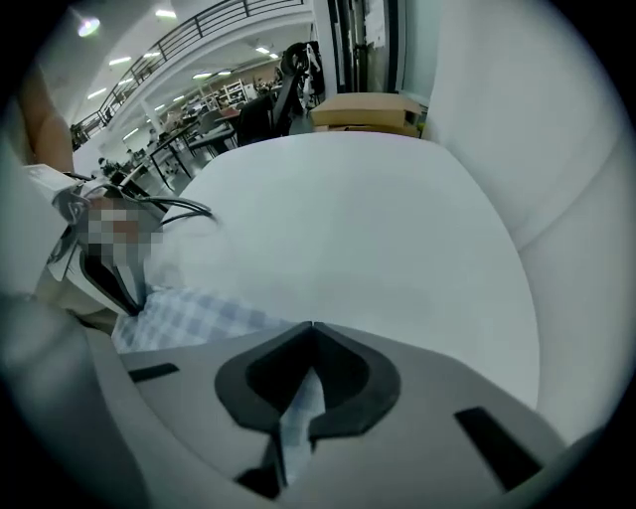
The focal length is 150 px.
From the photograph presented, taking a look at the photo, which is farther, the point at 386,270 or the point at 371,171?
the point at 371,171

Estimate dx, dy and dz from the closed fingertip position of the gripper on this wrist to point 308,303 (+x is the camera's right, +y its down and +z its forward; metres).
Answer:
(0.001, -0.010, 0.013)

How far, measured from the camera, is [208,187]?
0.815 ft

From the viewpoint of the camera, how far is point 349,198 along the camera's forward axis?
17.8cm

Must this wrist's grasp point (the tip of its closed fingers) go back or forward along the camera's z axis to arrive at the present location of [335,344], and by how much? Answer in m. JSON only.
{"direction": "back", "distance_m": 0.027}

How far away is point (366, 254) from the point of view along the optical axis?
13.6 cm

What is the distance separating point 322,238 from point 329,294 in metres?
0.06

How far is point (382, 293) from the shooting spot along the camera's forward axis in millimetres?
116

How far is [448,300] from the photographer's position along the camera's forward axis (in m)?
0.10

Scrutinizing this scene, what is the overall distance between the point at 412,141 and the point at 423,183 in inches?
7.13

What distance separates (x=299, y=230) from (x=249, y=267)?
0.07 m

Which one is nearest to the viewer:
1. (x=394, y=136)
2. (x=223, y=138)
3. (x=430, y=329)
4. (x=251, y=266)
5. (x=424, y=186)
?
(x=430, y=329)

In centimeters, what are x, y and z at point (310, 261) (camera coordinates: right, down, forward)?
(-0.5, 1.0, 13.9)

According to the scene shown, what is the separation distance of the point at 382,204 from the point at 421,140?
29.0 centimetres

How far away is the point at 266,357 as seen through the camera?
0.06m

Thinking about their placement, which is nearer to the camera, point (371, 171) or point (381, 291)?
point (381, 291)

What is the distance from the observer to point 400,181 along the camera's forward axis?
18.8cm

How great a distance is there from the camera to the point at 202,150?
102.95 inches

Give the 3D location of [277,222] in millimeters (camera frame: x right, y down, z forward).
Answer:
(-45, -34, 171)

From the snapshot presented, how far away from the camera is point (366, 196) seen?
0.18 m

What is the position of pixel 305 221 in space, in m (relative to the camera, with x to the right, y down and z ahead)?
(-0.012, -0.034, 0.166)

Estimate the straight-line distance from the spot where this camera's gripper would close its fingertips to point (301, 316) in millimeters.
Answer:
8

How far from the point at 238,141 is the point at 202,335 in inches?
39.14

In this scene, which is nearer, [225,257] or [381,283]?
[381,283]

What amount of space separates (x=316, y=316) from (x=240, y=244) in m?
0.12

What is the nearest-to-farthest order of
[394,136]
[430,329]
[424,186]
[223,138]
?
[430,329] → [424,186] → [394,136] → [223,138]

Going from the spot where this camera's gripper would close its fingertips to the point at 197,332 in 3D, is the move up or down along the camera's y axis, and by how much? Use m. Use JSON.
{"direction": "down", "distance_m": 0.020}
